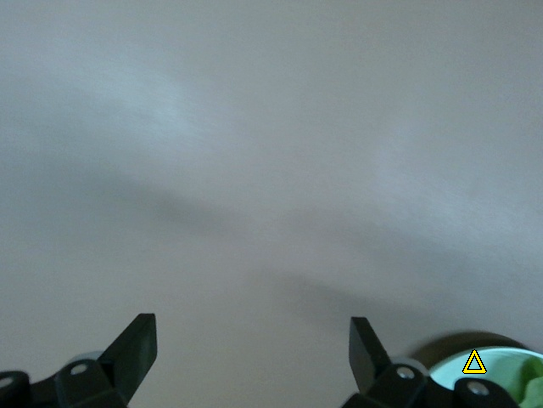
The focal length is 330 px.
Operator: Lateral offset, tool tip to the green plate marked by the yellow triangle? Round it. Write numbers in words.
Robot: Right: eight inches
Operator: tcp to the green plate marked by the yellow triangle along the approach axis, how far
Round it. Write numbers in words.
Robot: Six inches
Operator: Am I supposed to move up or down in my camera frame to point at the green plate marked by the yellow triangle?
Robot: Down
